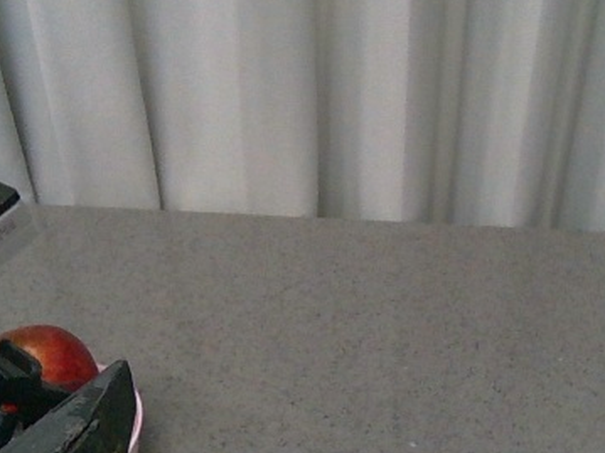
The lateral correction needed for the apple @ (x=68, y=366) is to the left.
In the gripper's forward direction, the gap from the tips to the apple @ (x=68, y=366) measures 21 cm.
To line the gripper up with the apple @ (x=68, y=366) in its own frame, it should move 16 cm left and 19 cm down.
